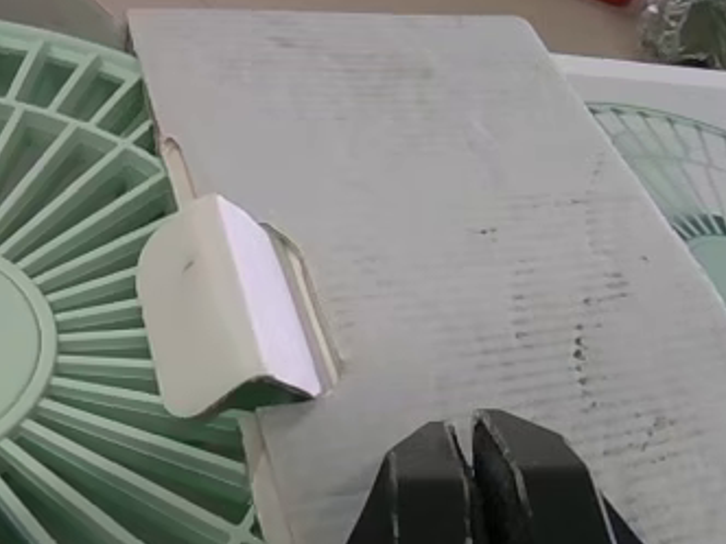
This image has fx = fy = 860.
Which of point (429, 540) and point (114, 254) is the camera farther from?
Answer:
Point (114, 254) is further away.
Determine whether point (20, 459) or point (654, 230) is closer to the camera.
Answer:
Point (20, 459) is closer to the camera.
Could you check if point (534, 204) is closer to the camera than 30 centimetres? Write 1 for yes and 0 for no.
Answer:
1
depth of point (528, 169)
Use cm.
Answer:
Roughly 15.4 centimetres.
